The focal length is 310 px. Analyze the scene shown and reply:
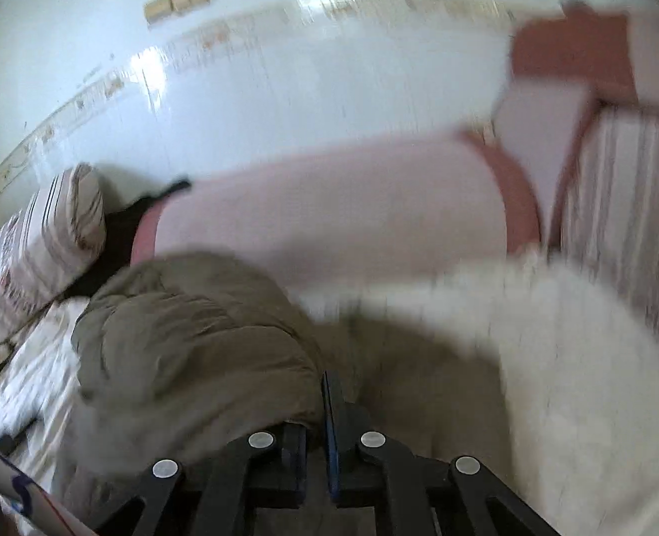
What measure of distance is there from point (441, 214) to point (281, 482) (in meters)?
0.490

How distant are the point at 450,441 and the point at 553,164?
1.840ft

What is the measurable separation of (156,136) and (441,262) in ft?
2.404

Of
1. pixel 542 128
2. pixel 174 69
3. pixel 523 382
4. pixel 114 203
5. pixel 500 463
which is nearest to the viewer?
pixel 500 463

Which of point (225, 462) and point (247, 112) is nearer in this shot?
point (225, 462)

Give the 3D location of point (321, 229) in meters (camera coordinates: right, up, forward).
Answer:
(-0.013, 0.062, 0.495)

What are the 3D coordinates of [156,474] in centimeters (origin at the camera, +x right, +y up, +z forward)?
(-4.3, -5.0, 5.4)

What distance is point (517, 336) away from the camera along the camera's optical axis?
1.194 feet

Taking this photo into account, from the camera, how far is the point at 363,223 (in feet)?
1.614

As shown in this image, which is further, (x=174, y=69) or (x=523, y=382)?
(x=174, y=69)

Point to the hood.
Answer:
(185, 333)

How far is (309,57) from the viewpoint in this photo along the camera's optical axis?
1.957 feet

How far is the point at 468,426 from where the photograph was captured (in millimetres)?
219

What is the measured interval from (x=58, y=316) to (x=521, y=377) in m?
0.898

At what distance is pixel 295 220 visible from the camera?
50.0 cm

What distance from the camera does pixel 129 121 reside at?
625mm

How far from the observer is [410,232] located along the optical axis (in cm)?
48.9

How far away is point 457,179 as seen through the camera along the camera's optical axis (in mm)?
498
